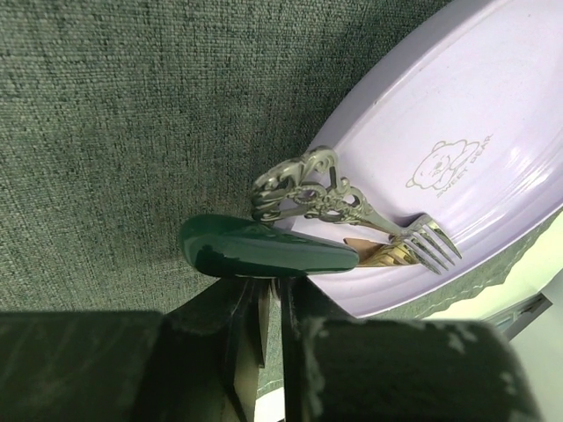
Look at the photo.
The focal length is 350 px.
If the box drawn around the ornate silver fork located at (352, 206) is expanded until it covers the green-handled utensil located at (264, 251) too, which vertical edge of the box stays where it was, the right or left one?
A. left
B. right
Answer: B
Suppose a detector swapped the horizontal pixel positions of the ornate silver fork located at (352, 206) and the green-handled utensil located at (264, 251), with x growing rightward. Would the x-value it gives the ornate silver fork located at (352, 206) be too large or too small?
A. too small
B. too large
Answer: A
